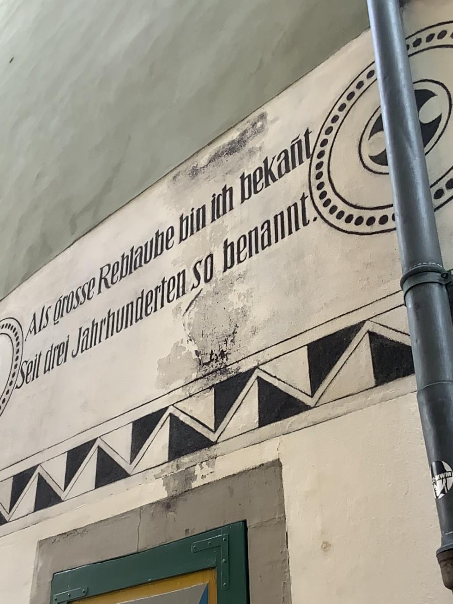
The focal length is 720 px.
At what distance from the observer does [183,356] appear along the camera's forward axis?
8.26 feet

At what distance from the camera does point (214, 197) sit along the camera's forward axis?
2.79 meters

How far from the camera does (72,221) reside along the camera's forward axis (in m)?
3.62

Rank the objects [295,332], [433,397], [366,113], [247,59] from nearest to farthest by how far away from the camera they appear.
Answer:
1. [433,397]
2. [295,332]
3. [366,113]
4. [247,59]

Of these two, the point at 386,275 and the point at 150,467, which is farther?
the point at 150,467

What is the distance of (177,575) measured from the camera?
6.91 ft

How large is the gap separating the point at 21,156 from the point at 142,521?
10.9 feet

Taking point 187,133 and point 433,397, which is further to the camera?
point 187,133

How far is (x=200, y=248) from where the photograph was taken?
272 cm

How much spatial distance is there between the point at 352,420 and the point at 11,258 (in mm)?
2795

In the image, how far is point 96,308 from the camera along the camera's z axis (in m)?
3.10

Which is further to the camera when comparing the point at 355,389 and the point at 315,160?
the point at 315,160

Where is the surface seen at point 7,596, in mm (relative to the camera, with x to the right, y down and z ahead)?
(-845, 1138, 2715)

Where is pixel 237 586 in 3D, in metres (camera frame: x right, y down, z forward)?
(0.03, 0.78, 1.93)

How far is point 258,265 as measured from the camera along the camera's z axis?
2.44 meters

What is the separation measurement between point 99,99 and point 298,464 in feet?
9.68

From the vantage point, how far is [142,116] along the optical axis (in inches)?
142

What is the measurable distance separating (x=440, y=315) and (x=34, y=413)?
78.9 inches

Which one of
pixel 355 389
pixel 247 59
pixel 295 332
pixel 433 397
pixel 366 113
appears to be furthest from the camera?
pixel 247 59

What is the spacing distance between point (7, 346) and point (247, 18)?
191 cm

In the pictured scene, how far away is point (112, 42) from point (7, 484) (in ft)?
9.41

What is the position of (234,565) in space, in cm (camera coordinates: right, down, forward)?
(2, 73, 197)

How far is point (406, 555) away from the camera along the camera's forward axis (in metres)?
1.61
